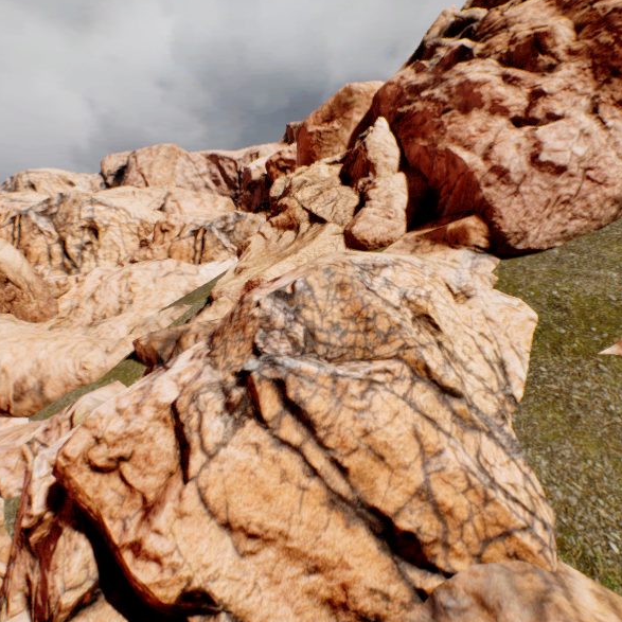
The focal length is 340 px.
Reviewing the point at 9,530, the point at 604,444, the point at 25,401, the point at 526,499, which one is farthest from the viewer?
the point at 25,401

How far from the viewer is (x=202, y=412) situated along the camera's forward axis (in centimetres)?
409

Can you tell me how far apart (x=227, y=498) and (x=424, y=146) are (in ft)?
31.0

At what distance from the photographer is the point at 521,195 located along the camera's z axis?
23.7 feet

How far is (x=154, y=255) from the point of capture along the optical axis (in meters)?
29.5

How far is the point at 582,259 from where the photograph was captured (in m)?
6.50

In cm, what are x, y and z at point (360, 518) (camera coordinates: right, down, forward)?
(55, 229, 379)

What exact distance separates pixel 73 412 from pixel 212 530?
17.2 ft

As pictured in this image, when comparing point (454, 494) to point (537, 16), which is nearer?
point (454, 494)

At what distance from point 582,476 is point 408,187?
7476 millimetres

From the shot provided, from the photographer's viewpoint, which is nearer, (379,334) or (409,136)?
(379,334)

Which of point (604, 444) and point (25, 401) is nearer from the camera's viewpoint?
point (604, 444)

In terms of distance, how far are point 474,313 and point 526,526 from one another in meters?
3.17

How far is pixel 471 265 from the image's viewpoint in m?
7.32

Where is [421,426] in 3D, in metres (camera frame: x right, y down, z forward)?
(1.28, 1.34, 4.00)

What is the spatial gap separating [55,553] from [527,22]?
14.5 m

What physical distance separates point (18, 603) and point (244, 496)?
13.1ft

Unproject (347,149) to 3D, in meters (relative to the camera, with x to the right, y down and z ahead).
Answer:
(1.36, -6.18, 12.96)

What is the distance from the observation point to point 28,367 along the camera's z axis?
27.4 ft

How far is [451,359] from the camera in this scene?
192 inches

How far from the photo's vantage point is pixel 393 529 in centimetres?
380

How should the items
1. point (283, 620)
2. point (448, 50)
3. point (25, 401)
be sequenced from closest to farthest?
point (283, 620) < point (25, 401) < point (448, 50)

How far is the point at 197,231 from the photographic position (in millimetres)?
28805
